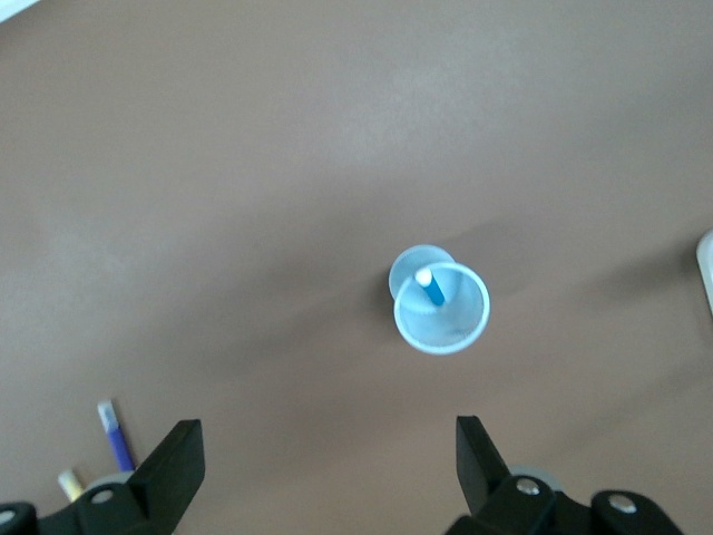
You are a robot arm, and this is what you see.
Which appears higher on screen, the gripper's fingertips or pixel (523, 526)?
The gripper's fingertips are higher in the 2D image.
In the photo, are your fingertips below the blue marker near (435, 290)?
Yep.
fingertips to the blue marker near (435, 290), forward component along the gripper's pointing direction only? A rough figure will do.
The gripper's remaining advance to be level with the blue marker near (435, 290) is 33 cm.
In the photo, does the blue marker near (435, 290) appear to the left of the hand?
nope
